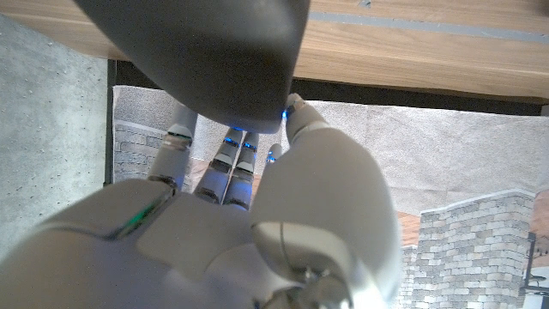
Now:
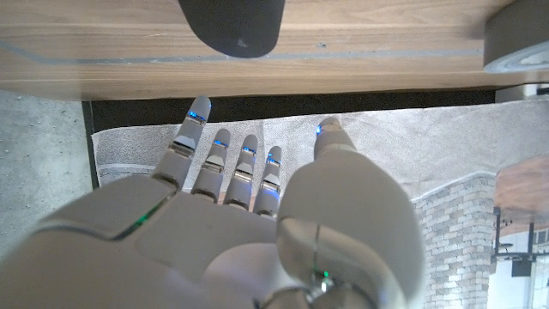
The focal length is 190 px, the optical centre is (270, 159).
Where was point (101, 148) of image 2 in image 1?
[120, 103]
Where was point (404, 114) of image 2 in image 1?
[437, 115]
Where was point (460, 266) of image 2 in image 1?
[482, 293]
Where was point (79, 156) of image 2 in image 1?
[98, 115]
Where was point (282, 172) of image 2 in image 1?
hidden
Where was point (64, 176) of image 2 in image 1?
[81, 131]
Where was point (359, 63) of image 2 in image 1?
[401, 39]
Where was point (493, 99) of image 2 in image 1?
[538, 113]
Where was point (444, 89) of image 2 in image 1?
[484, 95]
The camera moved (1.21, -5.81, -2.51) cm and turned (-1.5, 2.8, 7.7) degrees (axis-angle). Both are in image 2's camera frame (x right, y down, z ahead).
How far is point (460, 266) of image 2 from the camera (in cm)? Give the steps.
In image 1: (482, 293)
Lens distortion: small, but non-square pixels can throw off triangulation
Depth by eye ~ 58.2 cm
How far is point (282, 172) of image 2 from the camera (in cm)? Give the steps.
In image 1: hidden, so can't triangulate
Depth by eye ~ 53.2 cm
